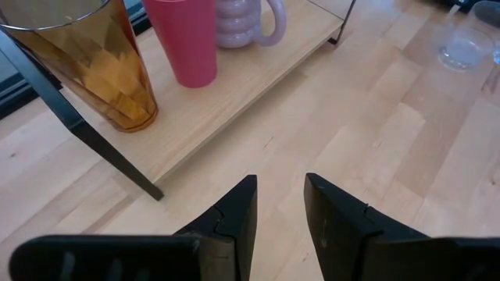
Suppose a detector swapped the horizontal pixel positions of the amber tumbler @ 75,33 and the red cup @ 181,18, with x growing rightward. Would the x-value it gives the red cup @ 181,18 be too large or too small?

Too small.

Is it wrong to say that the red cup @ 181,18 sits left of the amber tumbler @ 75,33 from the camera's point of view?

Yes.

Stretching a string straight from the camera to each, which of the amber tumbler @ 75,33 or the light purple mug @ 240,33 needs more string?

The light purple mug.

